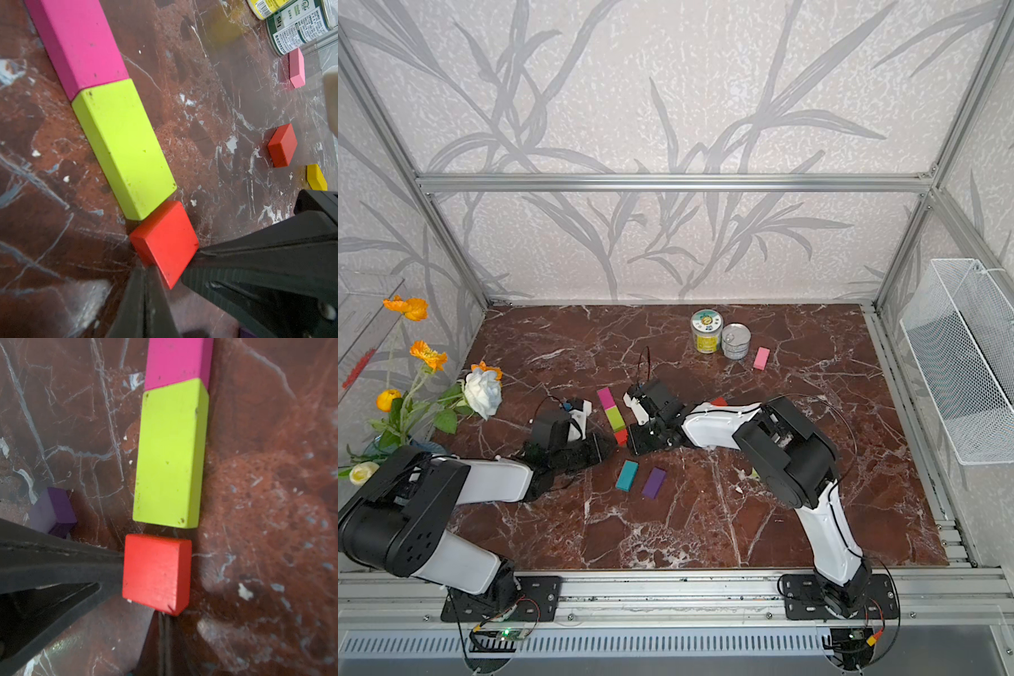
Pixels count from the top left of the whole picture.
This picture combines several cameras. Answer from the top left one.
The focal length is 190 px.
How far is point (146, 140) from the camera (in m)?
0.096
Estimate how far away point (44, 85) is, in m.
0.084
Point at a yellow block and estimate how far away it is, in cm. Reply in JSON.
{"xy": [316, 176], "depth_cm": 30.5}
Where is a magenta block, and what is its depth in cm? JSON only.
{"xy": [81, 41], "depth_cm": 8.1}
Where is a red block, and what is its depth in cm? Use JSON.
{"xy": [165, 243], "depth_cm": 9.5}
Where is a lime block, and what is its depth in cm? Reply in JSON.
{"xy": [124, 146], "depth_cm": 8.7}
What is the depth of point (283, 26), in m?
0.274
